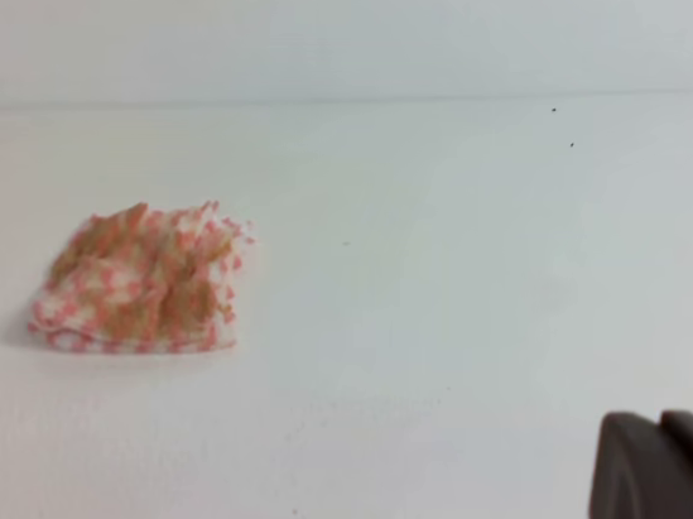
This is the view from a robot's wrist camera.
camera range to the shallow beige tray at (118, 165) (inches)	Not visible.
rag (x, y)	(140, 282)
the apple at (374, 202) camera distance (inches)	Apple not visible.
